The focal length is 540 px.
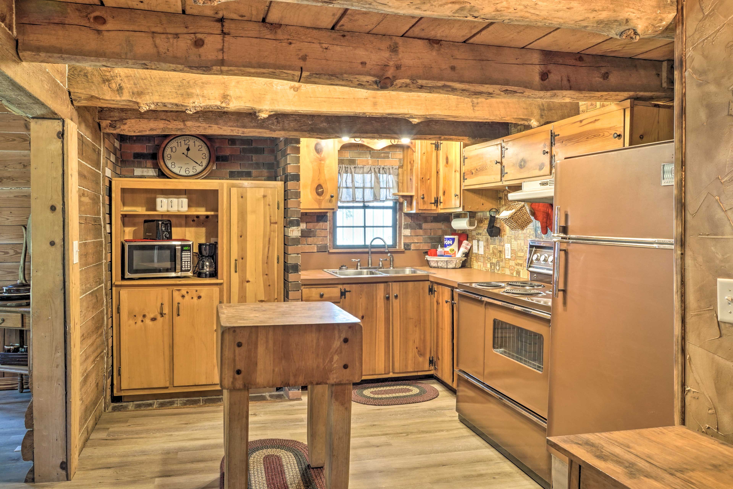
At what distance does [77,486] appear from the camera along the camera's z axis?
289 centimetres

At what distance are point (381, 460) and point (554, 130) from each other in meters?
2.26

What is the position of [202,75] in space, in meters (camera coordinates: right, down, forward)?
(-0.90, -0.93, 2.99)

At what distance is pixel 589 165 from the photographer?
2459 millimetres

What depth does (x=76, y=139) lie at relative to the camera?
303cm

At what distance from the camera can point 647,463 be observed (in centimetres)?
135

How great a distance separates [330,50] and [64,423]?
2.42 meters

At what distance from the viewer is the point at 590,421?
244 centimetres

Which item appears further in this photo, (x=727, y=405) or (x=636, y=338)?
(x=636, y=338)

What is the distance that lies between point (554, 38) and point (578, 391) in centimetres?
159

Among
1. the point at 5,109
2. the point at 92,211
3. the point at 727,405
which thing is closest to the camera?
the point at 727,405

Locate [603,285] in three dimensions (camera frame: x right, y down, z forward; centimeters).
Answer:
(103, 18, 237)

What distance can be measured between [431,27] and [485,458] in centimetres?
247

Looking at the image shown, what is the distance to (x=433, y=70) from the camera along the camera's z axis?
7.87 feet

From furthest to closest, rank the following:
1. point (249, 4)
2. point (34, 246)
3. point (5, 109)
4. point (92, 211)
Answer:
point (5, 109) → point (92, 211) → point (34, 246) → point (249, 4)

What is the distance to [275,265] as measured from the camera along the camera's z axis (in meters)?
4.48

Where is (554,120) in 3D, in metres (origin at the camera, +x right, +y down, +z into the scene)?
(1.21, -0.80, 3.51)

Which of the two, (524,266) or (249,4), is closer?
(249,4)

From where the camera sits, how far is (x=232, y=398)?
249 cm

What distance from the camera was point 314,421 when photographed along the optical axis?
10.3 ft

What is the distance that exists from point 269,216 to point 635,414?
307 centimetres

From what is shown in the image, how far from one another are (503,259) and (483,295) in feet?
4.23

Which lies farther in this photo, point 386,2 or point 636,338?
point 636,338
